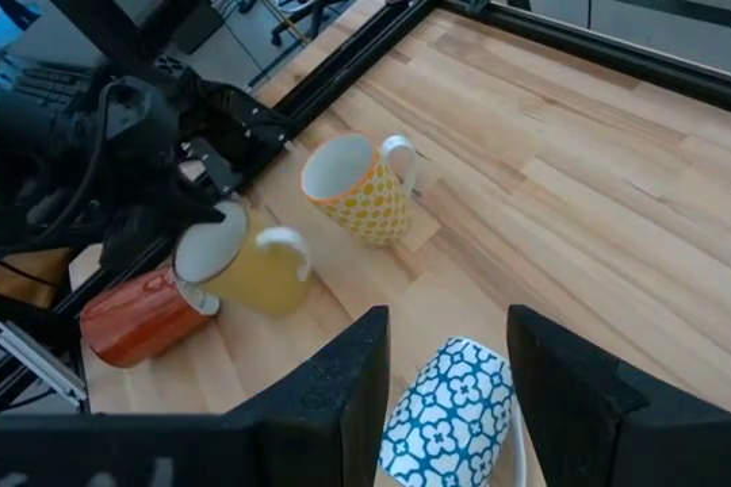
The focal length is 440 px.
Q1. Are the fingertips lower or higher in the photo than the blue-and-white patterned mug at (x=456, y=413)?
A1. The fingertips are higher in the photo.

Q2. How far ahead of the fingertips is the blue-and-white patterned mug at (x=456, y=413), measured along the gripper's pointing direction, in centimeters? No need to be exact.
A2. Roughly 14 cm ahead of the tips.

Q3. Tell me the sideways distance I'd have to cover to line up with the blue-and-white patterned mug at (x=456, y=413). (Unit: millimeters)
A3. Best guess: 18 mm right.

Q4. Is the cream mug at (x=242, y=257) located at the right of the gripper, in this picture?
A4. no

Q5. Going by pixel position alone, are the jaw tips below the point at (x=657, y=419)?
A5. No.

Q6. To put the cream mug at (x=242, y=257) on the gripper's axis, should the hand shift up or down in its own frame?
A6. Move the gripper down.

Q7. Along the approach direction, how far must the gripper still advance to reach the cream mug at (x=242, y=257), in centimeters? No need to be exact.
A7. 28 cm from the fingertips.

